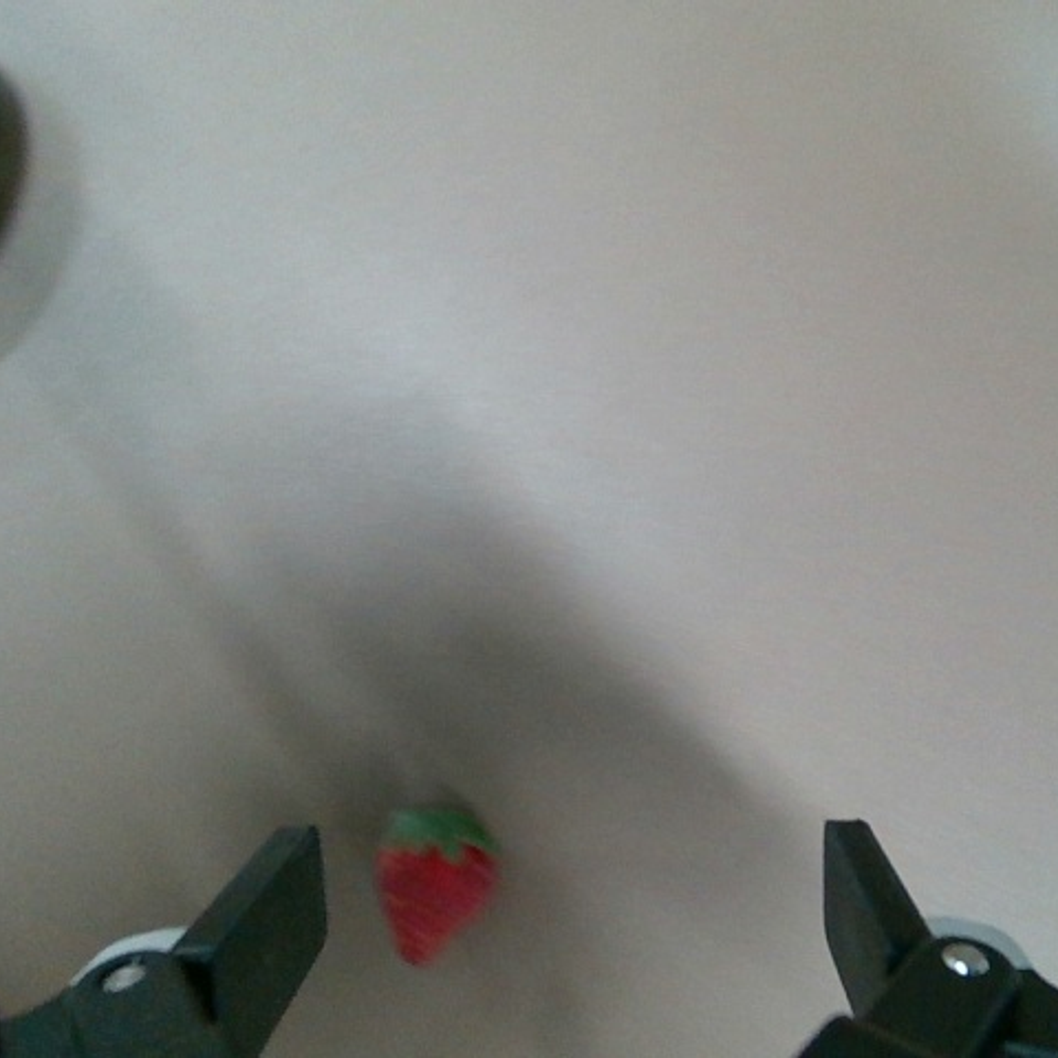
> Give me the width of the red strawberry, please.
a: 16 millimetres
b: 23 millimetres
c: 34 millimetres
c: 34 millimetres
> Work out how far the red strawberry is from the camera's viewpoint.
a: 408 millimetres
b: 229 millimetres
b: 229 millimetres
